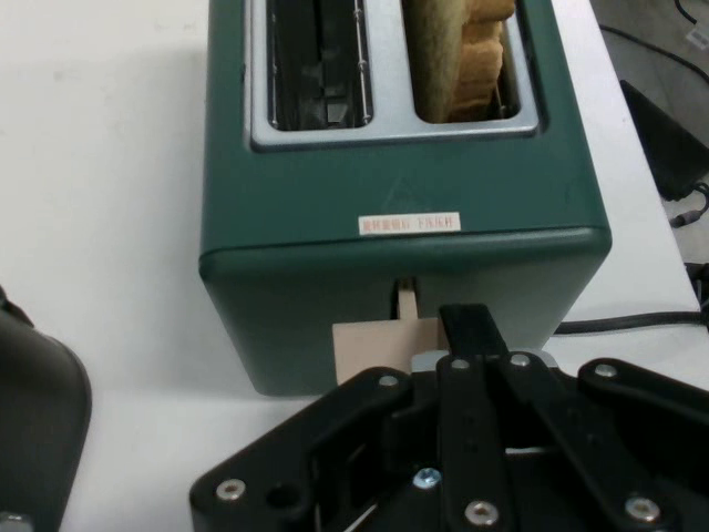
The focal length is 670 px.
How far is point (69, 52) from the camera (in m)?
0.436
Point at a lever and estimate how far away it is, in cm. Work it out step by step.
Position in the image: (371, 349)
Opposite edges: (336, 370), (421, 318)
Size in the image = √((421 - 336)² + (370 - 318)²) = 100 px
Actual size ≈ 3.0 cm
Depth = focal length × actual size / size in the image = 670 × 3.0 / 100 = 20.1 cm
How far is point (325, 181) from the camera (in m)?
0.197
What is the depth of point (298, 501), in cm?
10.7
